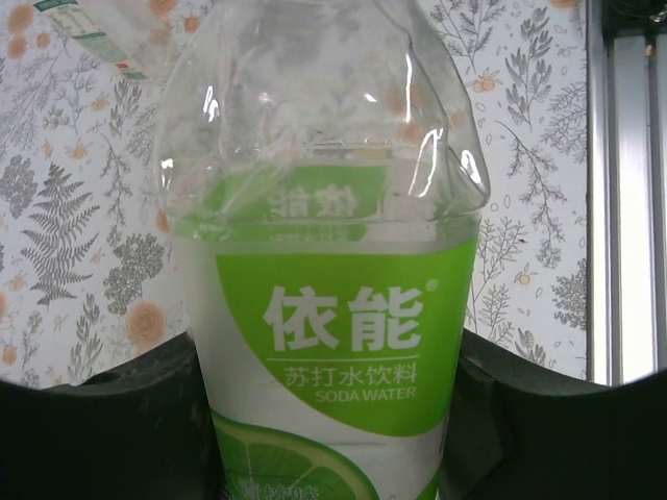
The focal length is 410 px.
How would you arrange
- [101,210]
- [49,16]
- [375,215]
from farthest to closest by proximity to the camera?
[101,210]
[49,16]
[375,215]

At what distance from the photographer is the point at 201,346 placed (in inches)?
3.11

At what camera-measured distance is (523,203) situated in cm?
32.9

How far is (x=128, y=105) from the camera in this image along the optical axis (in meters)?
0.441

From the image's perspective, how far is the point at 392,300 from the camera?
0.066m

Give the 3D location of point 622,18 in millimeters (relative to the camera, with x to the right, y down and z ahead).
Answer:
(237, -188, 327)

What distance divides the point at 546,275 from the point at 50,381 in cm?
46.9

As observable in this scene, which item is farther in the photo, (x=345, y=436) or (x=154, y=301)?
(x=154, y=301)

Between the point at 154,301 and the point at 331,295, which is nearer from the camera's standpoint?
the point at 331,295

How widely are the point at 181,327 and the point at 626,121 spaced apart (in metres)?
0.417

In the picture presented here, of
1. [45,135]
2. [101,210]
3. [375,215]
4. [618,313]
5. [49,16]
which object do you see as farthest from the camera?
[45,135]

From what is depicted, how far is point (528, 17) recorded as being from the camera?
35.5cm

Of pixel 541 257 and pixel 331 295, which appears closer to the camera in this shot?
pixel 331 295

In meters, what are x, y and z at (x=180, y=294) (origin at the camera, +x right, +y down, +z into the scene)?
(-0.141, 0.041, 0.386)

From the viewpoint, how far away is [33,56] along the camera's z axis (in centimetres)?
48.8

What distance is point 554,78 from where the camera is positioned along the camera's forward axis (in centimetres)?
34.0

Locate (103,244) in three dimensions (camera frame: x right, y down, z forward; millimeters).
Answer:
(-232, -7, 416)

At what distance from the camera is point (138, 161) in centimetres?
42.5

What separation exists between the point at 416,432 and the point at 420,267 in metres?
0.037

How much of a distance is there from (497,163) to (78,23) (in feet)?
1.243

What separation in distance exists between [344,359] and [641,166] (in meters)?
0.352

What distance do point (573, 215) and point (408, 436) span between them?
0.997ft

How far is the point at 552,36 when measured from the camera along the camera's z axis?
1.137 ft
